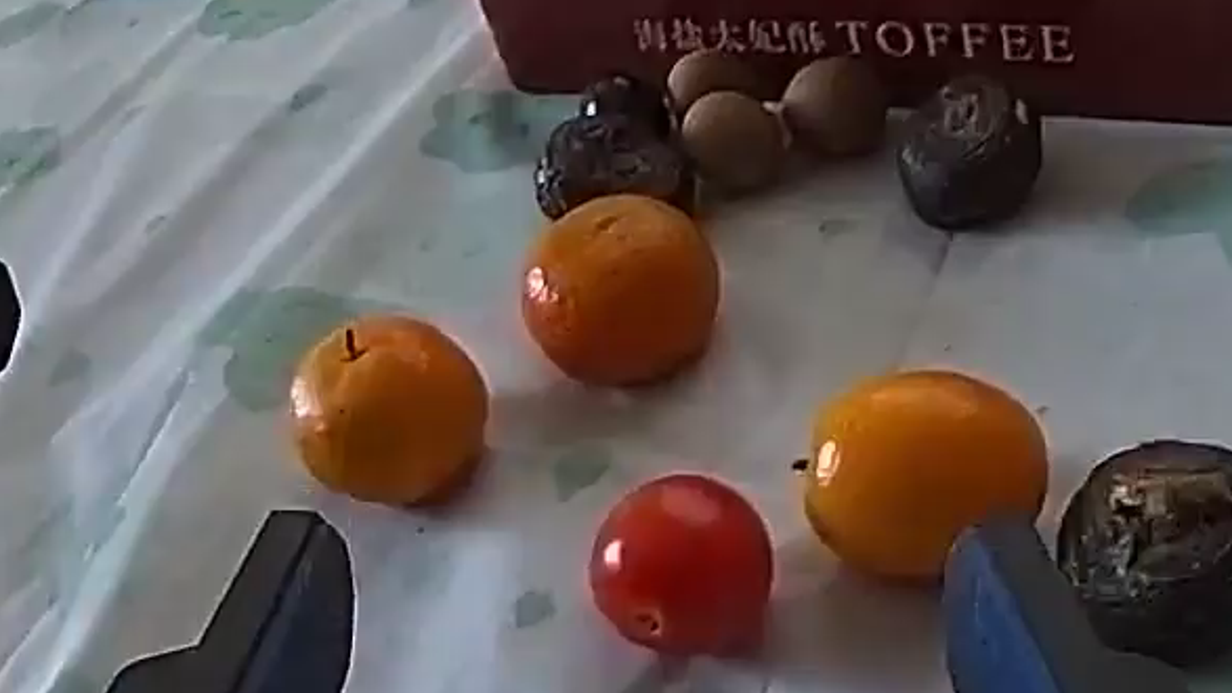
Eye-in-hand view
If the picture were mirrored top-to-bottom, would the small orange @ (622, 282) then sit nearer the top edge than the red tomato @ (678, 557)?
no
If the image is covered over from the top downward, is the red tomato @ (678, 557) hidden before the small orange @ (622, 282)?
no
